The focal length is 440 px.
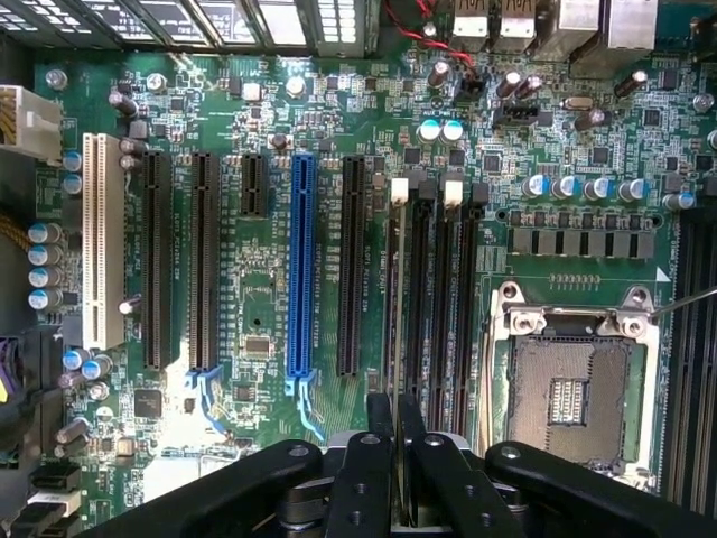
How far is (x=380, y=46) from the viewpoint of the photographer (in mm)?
183

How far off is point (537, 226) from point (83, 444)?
0.219 meters

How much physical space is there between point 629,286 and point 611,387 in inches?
1.75

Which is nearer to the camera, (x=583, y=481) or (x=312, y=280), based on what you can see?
(x=583, y=481)

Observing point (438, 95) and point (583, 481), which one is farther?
point (438, 95)

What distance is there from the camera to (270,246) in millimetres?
189

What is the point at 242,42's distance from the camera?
17.5 cm

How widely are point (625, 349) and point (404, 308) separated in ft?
0.317

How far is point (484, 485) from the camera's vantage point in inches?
3.38

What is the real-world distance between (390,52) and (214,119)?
7.9 cm

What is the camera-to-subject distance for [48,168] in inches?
7.33

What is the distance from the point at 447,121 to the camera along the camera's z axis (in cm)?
17.7

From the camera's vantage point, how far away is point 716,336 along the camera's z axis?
186mm

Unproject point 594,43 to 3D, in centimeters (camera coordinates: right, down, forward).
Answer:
(8.7, -8.5, 16.1)

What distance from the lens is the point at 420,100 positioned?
0.605 feet

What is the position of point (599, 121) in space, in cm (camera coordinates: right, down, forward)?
(9.6, -6.1, 17.4)

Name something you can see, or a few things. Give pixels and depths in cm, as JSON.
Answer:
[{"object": "motherboard", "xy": [279, 136], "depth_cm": 18.3}, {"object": "board", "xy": [270, 290], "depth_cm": 19.0}, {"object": "ram", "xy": [393, 337], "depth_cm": 19.0}, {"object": "CPU socket", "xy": [571, 392], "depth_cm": 19.0}]
